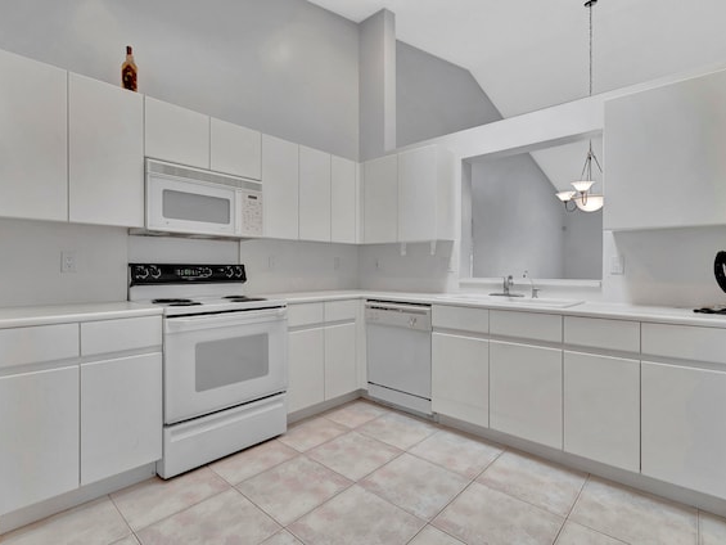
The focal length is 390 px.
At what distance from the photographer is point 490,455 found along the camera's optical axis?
2.38m

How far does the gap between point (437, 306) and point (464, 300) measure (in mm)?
192

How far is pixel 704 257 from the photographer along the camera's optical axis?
223cm

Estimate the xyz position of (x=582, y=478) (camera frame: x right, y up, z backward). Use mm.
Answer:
(1192, -1118, -2121)

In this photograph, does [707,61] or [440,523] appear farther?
[707,61]

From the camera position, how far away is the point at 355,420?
2.93 metres

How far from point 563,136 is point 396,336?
6.20 feet

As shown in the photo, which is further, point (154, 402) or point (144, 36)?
point (144, 36)

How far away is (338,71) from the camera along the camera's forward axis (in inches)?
157

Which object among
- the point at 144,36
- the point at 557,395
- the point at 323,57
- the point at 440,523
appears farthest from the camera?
the point at 323,57

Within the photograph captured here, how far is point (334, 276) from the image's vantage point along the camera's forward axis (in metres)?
3.91

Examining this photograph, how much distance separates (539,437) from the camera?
7.49 feet

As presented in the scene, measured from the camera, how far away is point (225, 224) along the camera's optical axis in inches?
107

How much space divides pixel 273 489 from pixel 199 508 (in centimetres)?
35

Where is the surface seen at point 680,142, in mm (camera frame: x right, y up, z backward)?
(1674, 688, -2060)

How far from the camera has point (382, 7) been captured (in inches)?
150

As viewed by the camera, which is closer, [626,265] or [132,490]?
[132,490]

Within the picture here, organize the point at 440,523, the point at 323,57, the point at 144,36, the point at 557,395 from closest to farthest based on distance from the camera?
the point at 440,523, the point at 557,395, the point at 144,36, the point at 323,57

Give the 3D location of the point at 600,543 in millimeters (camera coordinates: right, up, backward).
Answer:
(989, -1125, -1627)

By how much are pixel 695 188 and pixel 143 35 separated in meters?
3.48

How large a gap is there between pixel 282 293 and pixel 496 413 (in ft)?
6.33

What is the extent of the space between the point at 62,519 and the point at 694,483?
9.55ft

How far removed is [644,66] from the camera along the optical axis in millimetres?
4304
